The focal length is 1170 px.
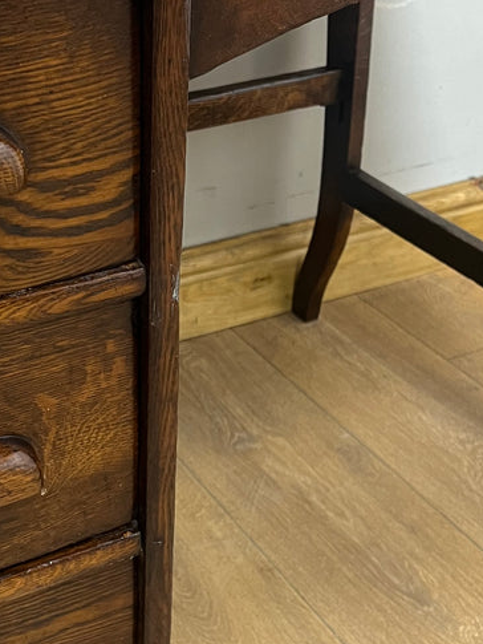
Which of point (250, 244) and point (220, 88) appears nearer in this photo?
point (220, 88)

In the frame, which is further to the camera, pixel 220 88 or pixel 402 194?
pixel 402 194

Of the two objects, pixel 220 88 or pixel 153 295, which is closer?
pixel 153 295

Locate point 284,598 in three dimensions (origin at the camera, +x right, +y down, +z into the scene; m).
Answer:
(0.04, 0.27, 1.15)

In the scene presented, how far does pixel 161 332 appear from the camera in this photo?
2.32 ft

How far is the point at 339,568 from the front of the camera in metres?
1.20

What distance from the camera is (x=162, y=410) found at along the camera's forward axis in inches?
28.9

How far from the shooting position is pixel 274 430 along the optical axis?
54.4 inches

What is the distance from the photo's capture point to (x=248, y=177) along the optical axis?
1.49 m

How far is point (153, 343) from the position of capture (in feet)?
2.32

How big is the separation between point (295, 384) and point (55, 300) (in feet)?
2.73

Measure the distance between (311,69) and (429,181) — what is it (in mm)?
376

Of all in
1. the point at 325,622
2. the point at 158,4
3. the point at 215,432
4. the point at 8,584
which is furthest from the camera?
the point at 215,432

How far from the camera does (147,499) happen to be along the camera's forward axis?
0.77 m

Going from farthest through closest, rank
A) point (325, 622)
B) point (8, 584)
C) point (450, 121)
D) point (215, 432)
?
1. point (450, 121)
2. point (215, 432)
3. point (325, 622)
4. point (8, 584)

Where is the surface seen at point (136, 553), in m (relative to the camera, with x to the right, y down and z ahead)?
(-0.07, 0.16, 0.79)

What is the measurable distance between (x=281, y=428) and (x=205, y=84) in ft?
1.34

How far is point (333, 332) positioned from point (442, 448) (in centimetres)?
26

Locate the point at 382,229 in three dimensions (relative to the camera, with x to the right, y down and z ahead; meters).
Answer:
(0.19, -0.13, 1.64)

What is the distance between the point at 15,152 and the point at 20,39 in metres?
0.06

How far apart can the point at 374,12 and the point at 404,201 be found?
260mm

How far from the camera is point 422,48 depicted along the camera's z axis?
5.08 feet

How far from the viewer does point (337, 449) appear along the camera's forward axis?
53.6 inches
